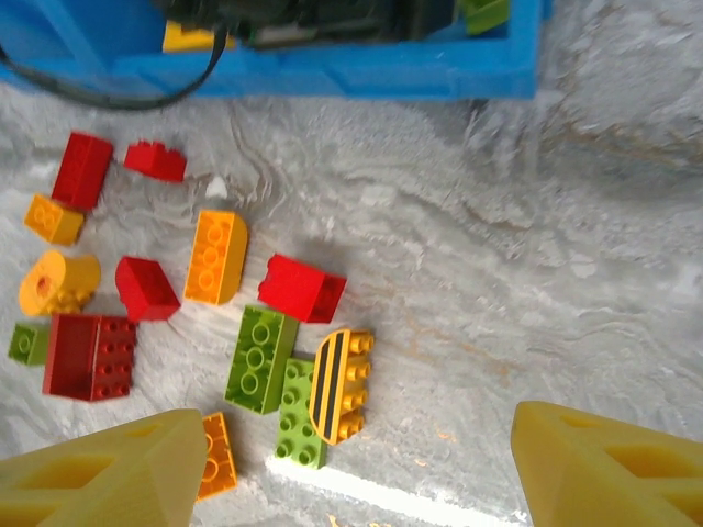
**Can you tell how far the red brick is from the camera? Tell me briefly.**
The red brick has a depth from the camera of 9.9 inches.

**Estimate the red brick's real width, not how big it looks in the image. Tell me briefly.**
To grasp the red brick, the gripper must open about 1.2 inches.

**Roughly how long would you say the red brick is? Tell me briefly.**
Based on the photo, the length of the red brick is estimated at 1.9 inches.

